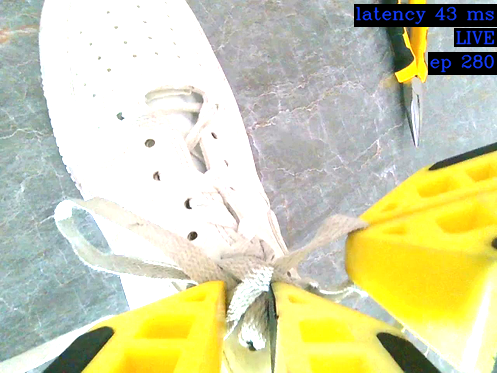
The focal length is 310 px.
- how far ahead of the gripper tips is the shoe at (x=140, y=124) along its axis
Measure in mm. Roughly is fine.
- 43 mm
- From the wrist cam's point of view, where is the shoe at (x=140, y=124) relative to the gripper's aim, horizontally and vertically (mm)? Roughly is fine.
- left by 41 mm and up by 44 mm
